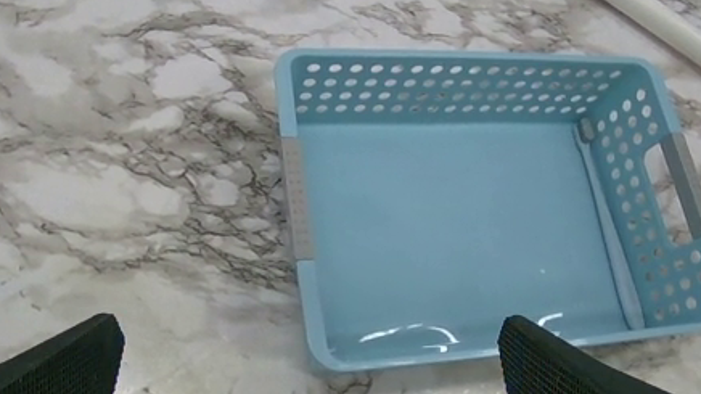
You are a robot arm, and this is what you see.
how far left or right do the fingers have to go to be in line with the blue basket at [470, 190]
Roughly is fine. Right: 0.11 meters.
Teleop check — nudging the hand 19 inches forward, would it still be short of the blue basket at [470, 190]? No.
